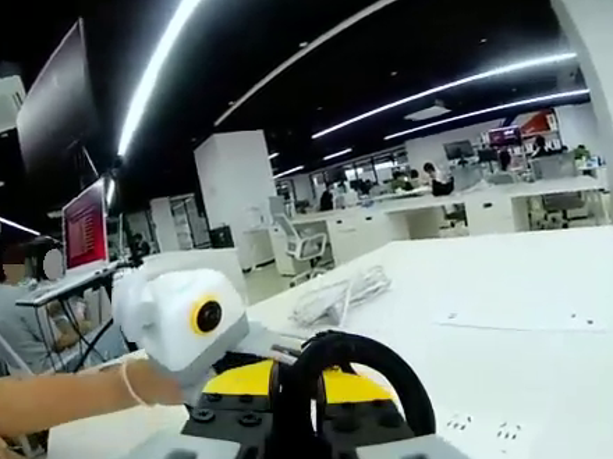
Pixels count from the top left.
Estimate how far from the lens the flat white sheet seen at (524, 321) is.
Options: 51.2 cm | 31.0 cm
31.0 cm
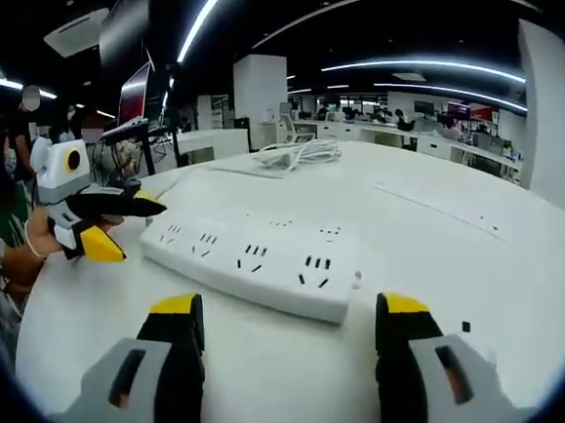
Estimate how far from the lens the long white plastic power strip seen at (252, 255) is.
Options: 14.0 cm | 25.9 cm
14.0 cm
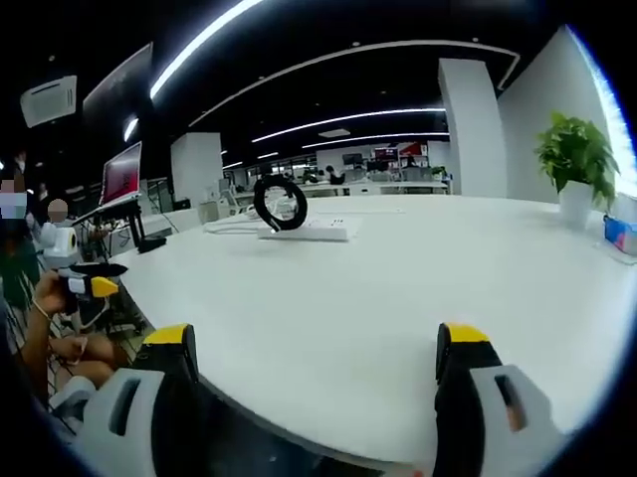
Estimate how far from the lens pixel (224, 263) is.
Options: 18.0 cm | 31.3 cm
31.3 cm
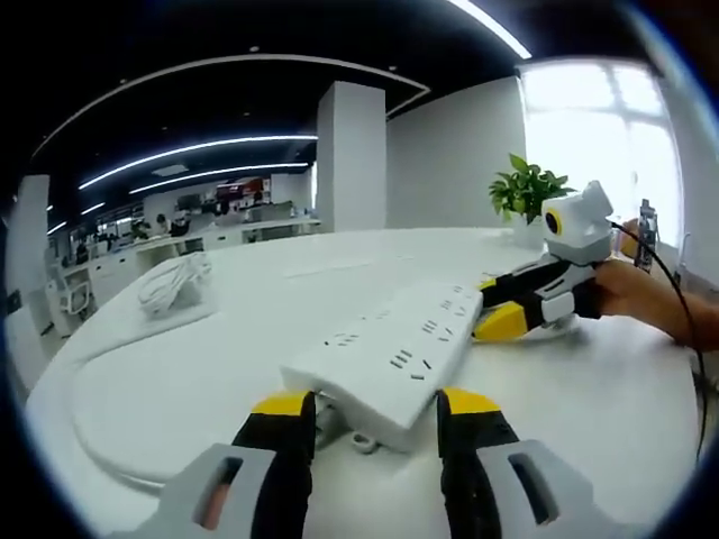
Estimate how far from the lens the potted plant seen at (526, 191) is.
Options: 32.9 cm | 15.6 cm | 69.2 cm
69.2 cm
